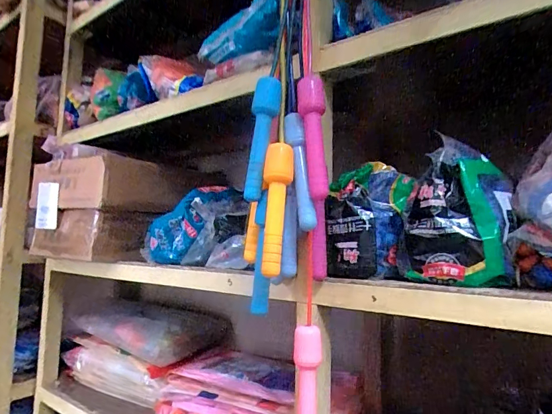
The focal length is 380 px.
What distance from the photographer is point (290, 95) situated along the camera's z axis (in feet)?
1.439

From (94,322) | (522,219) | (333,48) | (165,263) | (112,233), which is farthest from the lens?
(94,322)

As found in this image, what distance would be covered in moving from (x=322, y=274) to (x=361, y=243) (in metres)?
0.058

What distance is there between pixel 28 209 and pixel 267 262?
75.8 cm

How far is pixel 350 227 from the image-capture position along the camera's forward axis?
448 mm

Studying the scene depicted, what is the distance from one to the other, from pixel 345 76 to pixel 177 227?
0.355 m

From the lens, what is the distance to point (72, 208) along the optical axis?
2.463ft

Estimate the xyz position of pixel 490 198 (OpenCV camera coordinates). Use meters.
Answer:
(0.223, -0.009, 0.391)

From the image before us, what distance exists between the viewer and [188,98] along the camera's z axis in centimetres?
70.1

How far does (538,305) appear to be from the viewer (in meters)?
0.331

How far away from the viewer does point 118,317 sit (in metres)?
0.874

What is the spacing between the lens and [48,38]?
0.972 meters

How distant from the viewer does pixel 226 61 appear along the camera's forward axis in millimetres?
601

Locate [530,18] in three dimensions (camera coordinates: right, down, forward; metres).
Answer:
(0.242, -0.179, 0.358)

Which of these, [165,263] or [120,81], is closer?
[165,263]

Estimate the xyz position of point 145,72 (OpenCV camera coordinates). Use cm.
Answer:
(-27.3, -28.1, 78.7)

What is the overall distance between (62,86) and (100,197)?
0.468 meters

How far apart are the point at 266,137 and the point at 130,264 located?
0.415m

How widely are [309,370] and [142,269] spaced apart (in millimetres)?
383

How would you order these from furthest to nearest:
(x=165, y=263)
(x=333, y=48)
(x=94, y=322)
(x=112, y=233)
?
(x=94, y=322), (x=112, y=233), (x=165, y=263), (x=333, y=48)

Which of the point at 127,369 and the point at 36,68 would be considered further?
the point at 36,68

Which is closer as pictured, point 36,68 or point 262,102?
point 262,102

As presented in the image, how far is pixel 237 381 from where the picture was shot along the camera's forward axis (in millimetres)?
653
